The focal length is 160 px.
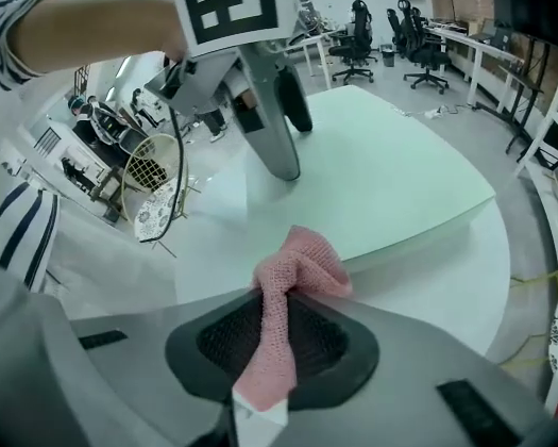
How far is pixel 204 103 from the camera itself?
114 mm

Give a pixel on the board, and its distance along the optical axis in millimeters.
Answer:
[381, 179], 127 millimeters

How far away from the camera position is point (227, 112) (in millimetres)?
2575

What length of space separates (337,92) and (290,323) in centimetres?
34.8

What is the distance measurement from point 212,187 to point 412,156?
31.7cm

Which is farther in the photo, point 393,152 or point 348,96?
point 348,96

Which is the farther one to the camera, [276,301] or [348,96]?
[348,96]

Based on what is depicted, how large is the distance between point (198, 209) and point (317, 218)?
237 millimetres

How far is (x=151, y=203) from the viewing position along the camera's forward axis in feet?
2.592

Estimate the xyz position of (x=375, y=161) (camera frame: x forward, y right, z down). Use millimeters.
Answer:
(138, 96, -60)

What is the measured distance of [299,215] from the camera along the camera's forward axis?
0.458ft

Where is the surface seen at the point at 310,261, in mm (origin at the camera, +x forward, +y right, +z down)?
(109, 22, 26)

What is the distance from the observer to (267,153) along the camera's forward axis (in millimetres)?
129

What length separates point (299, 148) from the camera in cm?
18.2

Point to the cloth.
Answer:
[296, 278]

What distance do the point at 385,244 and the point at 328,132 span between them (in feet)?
0.499

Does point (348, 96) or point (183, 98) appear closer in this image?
point (183, 98)

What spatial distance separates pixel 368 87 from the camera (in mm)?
1526

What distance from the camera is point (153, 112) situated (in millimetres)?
3521
